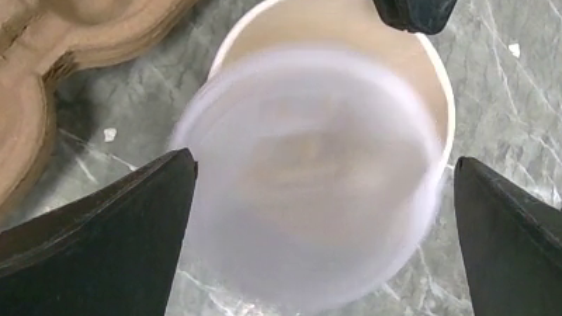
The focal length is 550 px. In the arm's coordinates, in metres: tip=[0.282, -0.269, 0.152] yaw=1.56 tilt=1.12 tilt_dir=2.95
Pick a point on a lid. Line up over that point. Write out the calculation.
Lid: pixel (305, 183)
Spot straight below the gripper: (290, 176)
Gap right in the image ~ 0.005 m
Gap up in the image ~ -0.002 m
Image right, in the arm's axes = (cos(yaw), sin(yaw)) = (cos(1.56), sin(1.56)) = (0.011, 1.000)
Image up, in the arm's axes = (-sin(yaw), cos(yaw)) = (-1.000, 0.011)
Move = gap right * image right + gap up * image up = 0.005 * (0.011, 1.000) + (-0.002) * (-1.000, 0.011) = (0.002, 0.005) m
New position = tip + move = (0.282, -0.269) + (0.002, 0.005) = (0.284, -0.264) m
Length of the move = sqrt(0.002**2 + 0.005**2) = 0.005 m
Lined up already (within 0.02 m)? 0.005 < 0.02, so yes
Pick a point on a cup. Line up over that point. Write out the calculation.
Cup: pixel (434, 79)
Spot straight below the gripper: (290, 176)
Gap right in the image ~ 0.052 m
Gap up in the image ~ 0.037 m
Image right, in the arm's axes = (cos(yaw), sin(yaw)) = (cos(1.56), sin(1.56)) = (0.011, 1.000)
Image up, in the arm's axes = (-sin(yaw), cos(yaw)) = (-1.000, 0.011)
Move = gap right * image right + gap up * image up = 0.052 * (0.011, 1.000) + 0.037 * (-1.000, 0.011) = (-0.036, 0.052) m
New position = tip + move = (0.282, -0.269) + (-0.036, 0.052) = (0.246, -0.217) m
Length of the move = sqrt((-0.036)**2 + 0.052**2) = 0.063 m
Lined up already (within 0.02 m)? 0.063 >= 0.02, so no
